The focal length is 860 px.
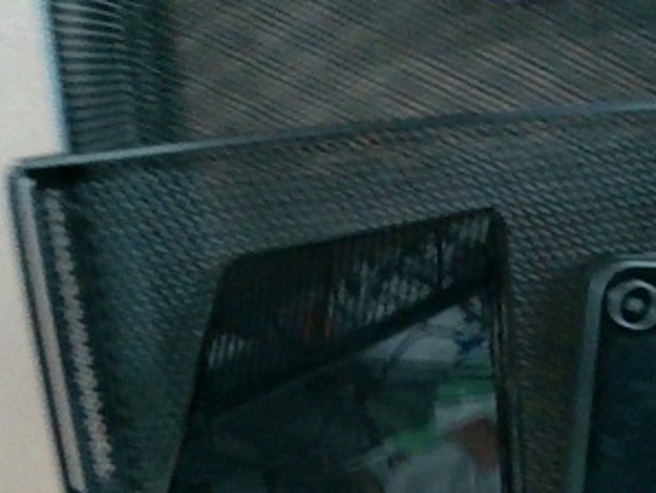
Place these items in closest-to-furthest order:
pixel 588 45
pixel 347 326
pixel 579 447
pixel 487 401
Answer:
pixel 487 401
pixel 347 326
pixel 579 447
pixel 588 45

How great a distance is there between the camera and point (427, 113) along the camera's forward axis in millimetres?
338

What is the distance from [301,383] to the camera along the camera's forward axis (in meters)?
0.179

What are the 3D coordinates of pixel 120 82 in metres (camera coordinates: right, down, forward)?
(-0.063, -0.050, 0.267)

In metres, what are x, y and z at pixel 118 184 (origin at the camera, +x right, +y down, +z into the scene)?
(-0.047, -0.014, 0.197)

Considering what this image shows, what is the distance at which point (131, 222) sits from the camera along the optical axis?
21.2 centimetres

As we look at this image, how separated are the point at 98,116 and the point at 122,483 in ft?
0.325

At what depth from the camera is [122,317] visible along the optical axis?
0.736 ft

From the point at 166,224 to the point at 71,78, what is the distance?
0.045 meters

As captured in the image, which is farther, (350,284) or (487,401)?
(350,284)

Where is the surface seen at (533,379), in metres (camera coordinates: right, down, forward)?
(0.054, 0.035, 0.222)

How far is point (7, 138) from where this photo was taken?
340mm

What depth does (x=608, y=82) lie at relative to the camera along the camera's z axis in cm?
33.1

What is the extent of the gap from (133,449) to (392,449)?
3.67 inches

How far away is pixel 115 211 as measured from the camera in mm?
208

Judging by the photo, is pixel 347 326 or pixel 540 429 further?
pixel 540 429

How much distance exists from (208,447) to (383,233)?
6.6 cm

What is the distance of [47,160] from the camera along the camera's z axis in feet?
0.621

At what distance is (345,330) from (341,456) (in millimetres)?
32

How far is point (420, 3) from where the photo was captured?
12.88 inches

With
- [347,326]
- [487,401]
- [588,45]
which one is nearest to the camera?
[487,401]

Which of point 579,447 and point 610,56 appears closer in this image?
point 579,447

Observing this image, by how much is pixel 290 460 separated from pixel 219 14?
0.693ft
